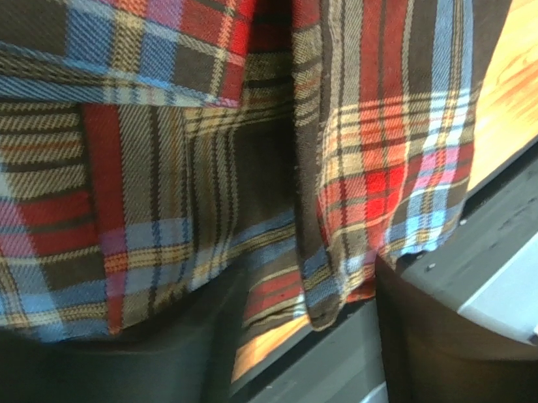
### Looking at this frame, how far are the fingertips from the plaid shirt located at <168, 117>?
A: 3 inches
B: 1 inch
A

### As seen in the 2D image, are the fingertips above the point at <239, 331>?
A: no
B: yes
B

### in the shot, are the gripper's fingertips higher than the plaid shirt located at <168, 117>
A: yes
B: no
B

